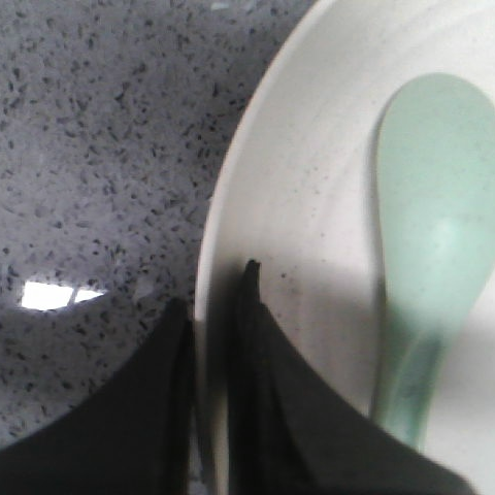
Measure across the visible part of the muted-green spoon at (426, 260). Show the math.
True size: about 3.2 cm
Edge pixels: (384, 260), (494, 262)
Size in pixels = sqrt((494 - 384)^2 + (262 - 260)^2) = 110 px
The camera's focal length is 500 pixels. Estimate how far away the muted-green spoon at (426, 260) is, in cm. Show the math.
Distance = focal length * true size / size in pixels = 500 * 3.2 / 110 = 14.5 cm
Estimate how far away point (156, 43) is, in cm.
14.0
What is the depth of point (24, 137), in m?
0.138
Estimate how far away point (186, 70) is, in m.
0.140
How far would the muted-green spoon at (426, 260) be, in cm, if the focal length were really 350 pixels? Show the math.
Distance = focal length * true size / size in pixels = 350 * 3.2 / 110 = 10.2 cm
